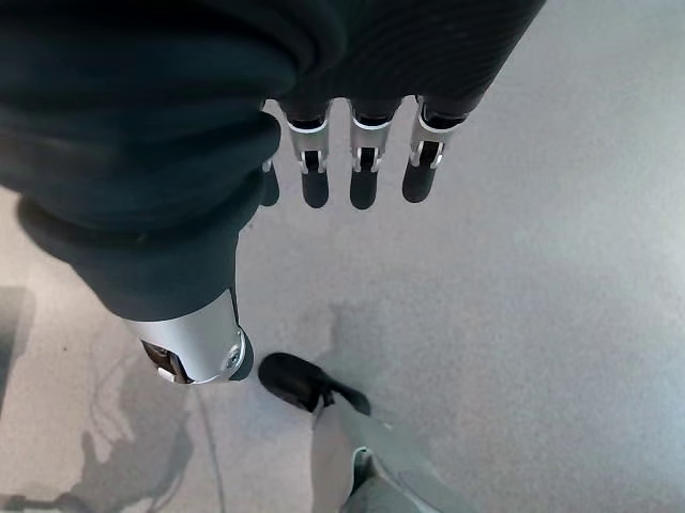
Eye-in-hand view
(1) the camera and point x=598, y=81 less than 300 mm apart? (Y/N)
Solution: N
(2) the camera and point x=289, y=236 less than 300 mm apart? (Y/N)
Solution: N
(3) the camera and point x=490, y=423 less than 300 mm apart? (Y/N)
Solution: N
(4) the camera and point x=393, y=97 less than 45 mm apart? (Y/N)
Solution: N
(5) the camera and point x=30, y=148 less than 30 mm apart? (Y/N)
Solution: N
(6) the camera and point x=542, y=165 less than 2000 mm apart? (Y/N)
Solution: Y
